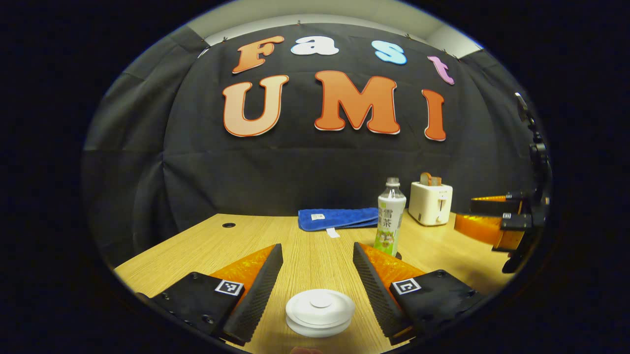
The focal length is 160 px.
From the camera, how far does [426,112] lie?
1.724 ft

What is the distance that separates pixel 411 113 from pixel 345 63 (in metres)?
0.408

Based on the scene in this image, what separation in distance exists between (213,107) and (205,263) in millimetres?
740

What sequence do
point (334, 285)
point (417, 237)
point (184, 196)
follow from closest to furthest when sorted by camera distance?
1. point (334, 285)
2. point (417, 237)
3. point (184, 196)

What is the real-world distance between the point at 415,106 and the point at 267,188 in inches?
31.11

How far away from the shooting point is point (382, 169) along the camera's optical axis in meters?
0.622

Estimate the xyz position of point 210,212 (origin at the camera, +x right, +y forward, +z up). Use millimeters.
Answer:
(-536, 661, -188)

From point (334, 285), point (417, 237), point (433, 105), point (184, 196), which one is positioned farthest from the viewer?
point (184, 196)

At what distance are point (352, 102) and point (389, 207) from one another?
52.8cm

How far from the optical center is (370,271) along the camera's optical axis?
0.089 m

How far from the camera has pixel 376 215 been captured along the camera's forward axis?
21.13 inches

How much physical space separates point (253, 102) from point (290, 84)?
187mm

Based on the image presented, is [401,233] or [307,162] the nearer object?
[401,233]

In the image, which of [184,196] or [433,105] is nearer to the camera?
[433,105]

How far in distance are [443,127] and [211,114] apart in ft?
3.578

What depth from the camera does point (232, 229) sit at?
51.1 cm

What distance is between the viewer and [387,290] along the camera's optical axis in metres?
0.062

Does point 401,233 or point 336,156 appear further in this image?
point 336,156

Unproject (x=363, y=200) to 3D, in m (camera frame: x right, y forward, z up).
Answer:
(0.209, 0.662, -0.103)

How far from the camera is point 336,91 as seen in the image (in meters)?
0.576

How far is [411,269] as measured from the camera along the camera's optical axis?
0.264ft

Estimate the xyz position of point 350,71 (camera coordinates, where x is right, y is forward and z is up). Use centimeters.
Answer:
(16.2, 55.3, 57.5)

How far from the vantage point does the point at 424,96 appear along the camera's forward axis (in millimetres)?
511
